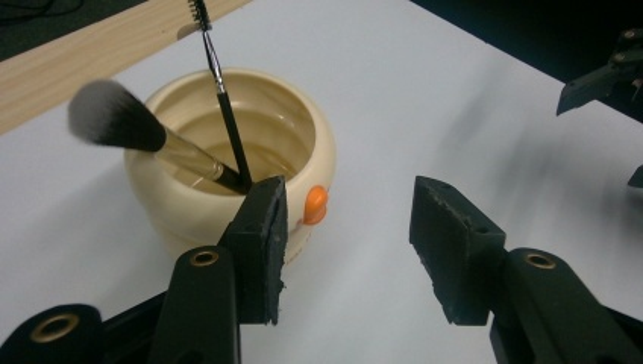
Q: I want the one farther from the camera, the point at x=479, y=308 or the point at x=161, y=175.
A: The point at x=161, y=175
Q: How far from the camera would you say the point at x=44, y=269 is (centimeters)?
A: ~19.6 centimetres
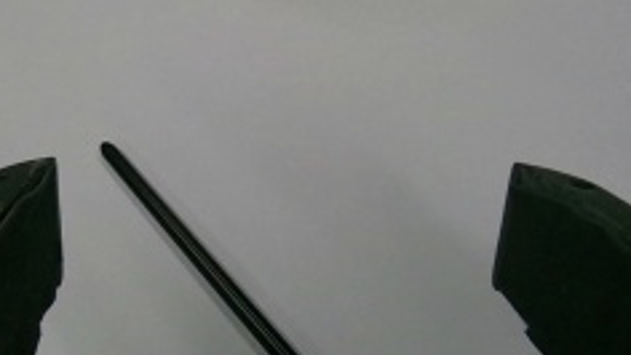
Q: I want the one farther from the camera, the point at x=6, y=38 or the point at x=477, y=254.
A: The point at x=6, y=38
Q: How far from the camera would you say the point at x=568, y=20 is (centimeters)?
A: ~23.8 centimetres
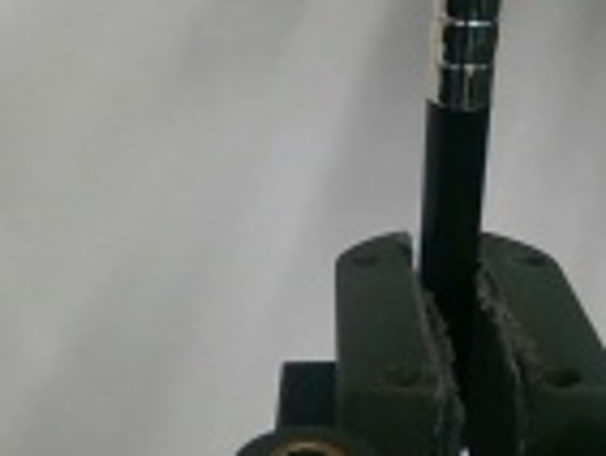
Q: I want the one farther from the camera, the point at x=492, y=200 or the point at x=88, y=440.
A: The point at x=492, y=200
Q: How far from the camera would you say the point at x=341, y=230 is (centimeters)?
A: ~21.8 centimetres
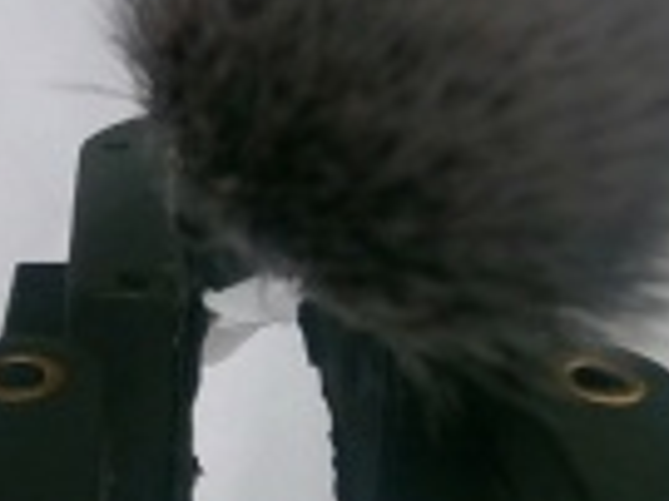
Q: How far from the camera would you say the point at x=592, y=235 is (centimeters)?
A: ~7.2 centimetres
